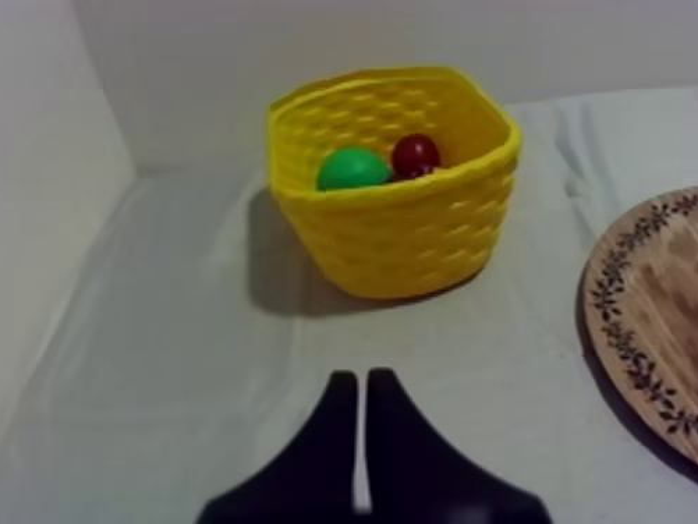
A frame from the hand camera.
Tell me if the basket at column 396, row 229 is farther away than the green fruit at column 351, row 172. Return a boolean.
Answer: false
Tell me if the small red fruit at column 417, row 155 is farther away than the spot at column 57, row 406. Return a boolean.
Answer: true
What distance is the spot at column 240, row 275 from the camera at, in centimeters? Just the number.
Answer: 50.4
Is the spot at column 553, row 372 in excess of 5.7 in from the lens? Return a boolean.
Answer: true
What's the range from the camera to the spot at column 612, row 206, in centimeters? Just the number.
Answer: 45.9
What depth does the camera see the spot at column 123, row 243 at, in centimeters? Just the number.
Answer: 59.7
